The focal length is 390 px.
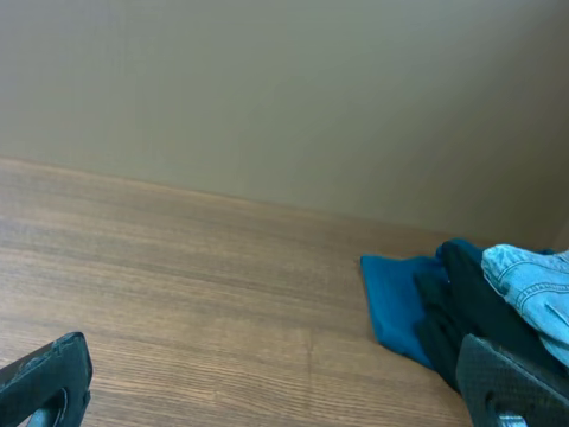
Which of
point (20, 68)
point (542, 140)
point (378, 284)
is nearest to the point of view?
point (378, 284)

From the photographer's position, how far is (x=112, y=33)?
51.1cm

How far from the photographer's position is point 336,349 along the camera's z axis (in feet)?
1.200

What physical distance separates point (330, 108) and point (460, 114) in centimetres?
19.4

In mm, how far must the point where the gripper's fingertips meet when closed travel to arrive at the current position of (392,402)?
274

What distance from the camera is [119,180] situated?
1.979 ft

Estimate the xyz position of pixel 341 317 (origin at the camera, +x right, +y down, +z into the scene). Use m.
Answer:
(0.061, 0.110, 0.409)

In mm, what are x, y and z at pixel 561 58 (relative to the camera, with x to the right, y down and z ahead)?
(385, -215, 530)

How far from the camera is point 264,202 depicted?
0.633 metres

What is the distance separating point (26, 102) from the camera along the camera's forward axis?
555 millimetres

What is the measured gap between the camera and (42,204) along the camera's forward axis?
49.7 cm

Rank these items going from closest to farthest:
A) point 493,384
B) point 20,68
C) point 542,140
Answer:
point 493,384 → point 20,68 → point 542,140

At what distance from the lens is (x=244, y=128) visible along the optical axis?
57.5 centimetres

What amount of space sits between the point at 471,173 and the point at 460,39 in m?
0.205

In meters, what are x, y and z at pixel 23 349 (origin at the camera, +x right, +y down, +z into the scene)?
(-0.206, 0.107, 0.299)

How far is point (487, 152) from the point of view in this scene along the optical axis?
595mm

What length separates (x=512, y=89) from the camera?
55.0 cm

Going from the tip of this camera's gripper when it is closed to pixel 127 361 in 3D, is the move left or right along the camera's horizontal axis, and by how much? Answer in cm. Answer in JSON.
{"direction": "left", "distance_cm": 12.6}

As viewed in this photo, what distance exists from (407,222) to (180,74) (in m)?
0.428

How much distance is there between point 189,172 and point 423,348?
418 mm

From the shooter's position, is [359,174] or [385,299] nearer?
[385,299]

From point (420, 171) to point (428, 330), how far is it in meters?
0.299

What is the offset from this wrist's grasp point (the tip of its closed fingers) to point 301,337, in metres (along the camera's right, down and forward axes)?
(0.017, 0.085, 0.275)

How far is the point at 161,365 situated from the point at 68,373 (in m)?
0.249

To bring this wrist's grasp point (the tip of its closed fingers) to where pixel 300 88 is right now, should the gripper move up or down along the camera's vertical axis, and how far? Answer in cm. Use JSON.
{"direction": "up", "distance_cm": 21.2}

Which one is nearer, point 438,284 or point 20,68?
point 438,284

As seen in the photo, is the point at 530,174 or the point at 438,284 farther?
the point at 530,174
